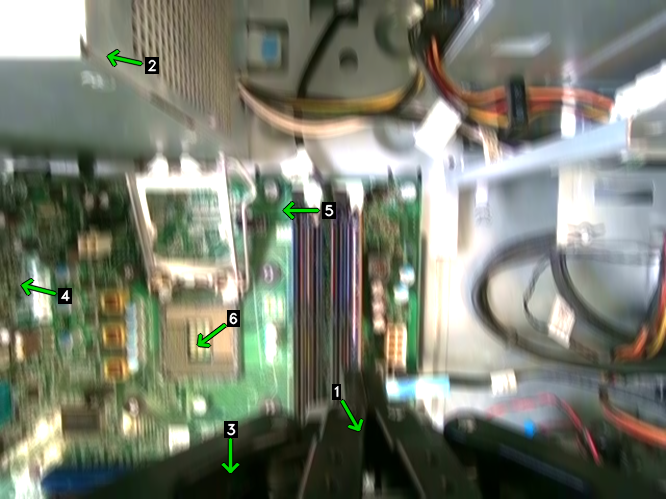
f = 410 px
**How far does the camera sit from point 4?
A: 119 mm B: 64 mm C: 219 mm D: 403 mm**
C: 219 mm

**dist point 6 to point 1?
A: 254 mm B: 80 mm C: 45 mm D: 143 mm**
D: 143 mm

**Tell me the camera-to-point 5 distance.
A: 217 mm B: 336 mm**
A: 217 mm

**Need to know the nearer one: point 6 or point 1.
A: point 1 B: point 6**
A: point 1

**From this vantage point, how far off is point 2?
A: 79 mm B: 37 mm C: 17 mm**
A: 79 mm

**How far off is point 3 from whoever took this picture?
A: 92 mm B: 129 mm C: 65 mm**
A: 92 mm

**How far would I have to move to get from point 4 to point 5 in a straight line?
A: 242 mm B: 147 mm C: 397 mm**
B: 147 mm

